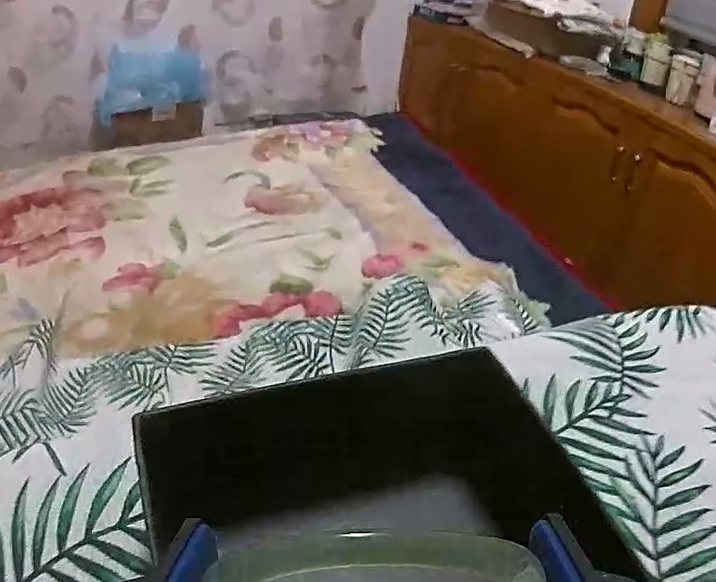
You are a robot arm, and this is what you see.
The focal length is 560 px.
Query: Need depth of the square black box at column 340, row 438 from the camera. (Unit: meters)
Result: 0.188 m.
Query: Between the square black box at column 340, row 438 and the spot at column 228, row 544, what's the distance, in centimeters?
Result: It's about 5.7 cm.
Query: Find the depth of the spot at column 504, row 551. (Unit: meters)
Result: It's roughly 0.113 m from the lens.
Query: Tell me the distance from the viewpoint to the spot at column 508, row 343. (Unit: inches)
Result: Around 11.2 in.
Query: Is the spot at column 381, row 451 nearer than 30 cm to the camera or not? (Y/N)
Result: Y
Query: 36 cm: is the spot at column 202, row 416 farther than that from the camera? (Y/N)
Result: N
